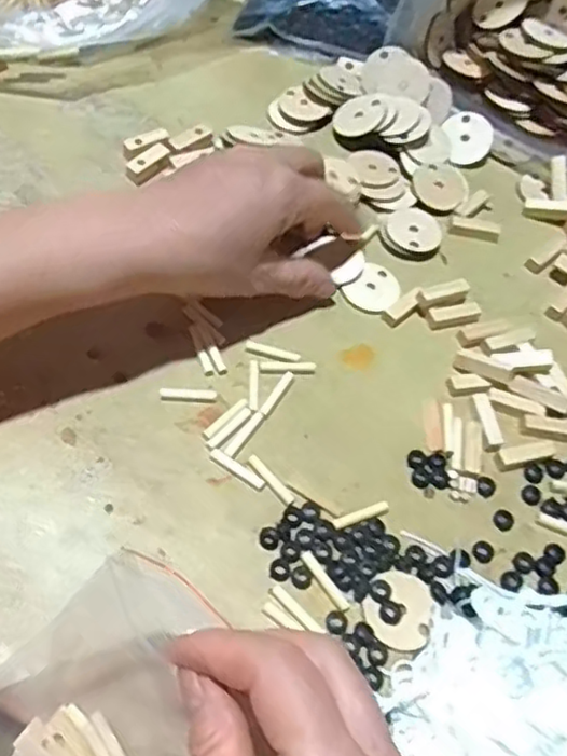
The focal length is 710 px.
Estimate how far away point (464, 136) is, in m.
0.471
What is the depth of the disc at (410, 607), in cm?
32.1
